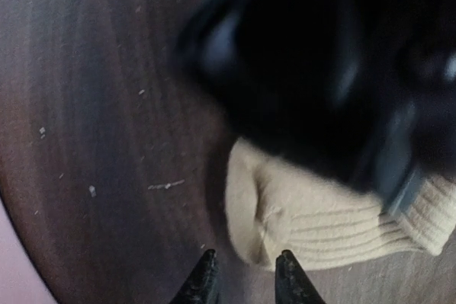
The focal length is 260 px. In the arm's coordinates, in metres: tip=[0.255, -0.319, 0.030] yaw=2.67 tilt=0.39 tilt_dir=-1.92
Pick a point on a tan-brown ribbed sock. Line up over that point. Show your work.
Tan-brown ribbed sock: pixel (281, 208)
Where the gripper would land: (250, 237)
Error right in the picture: about 0.015 m
Error up in the picture: about 0.015 m
Picture right, in the arm's axes = (cos(yaw), sin(yaw)) = (cos(2.67), sin(2.67)) = (-0.891, 0.454)
Picture up, in the arm's axes = (-sin(yaw), cos(yaw)) = (-0.454, -0.891)
Move = error right * picture right + error up * picture up = 0.015 * (-0.891, 0.454) + 0.015 * (-0.454, -0.891) = (-0.020, -0.007) m
Goal = tip + move = (0.255, -0.319) + (-0.020, -0.007) = (0.235, -0.326) m
Distance to move = sqrt((-0.020)^2 + (-0.007)^2) = 0.021 m
Already lined up (within 0.02 m)? 0.021 >= 0.02, so no
